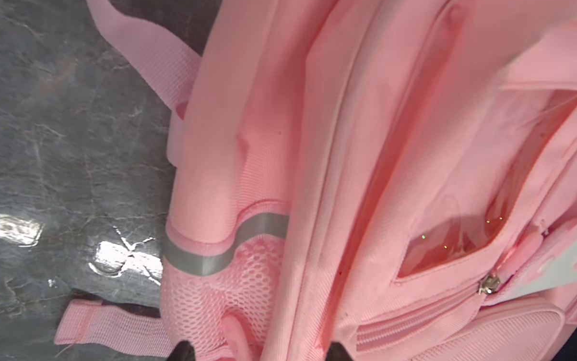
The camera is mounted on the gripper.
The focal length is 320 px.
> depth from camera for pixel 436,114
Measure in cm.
10.8
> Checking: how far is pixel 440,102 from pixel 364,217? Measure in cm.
4.3
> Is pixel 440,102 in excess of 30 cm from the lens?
no
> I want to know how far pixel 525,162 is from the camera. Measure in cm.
16.9
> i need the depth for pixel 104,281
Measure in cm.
15.7
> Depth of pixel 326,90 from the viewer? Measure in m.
0.097
